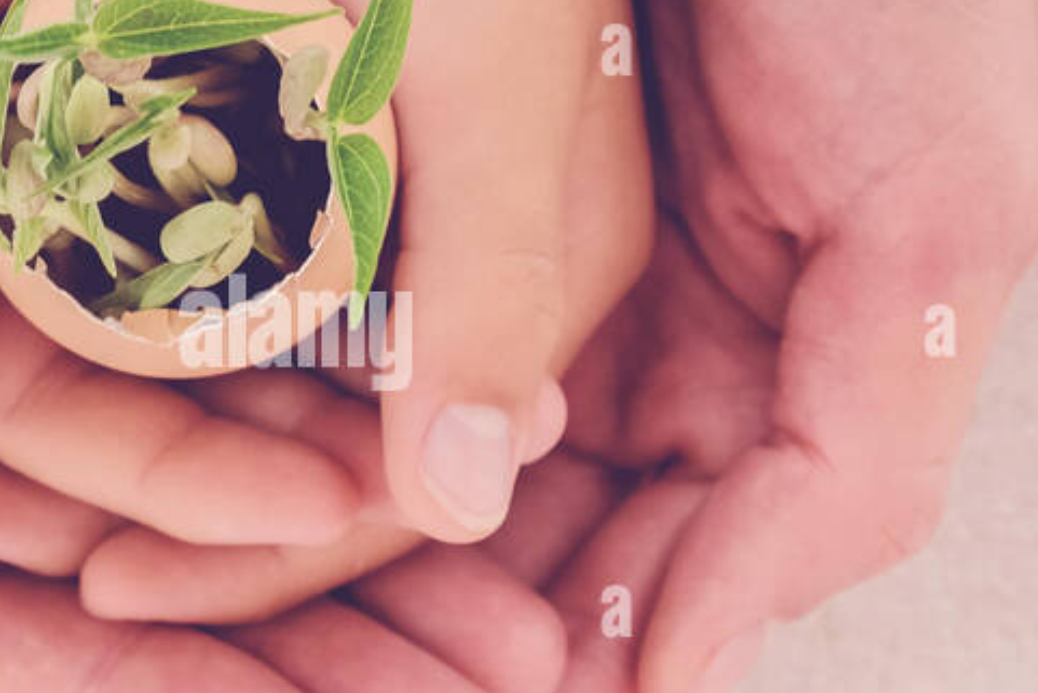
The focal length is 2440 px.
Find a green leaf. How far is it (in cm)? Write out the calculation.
Location: (182, 24)
Endpoints: (91, 29), (322, 16)
Span in the image = √((322 − 91)² + (29 − 16)²) = 231 px
Actual span ≈ 2.3 cm
Depth = focal length × actual span / span in the image = 2440 × 2.3 / 231 = 24.3 cm
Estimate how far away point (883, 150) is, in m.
0.35
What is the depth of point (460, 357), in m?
0.31
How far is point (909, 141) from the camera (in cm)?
34.8
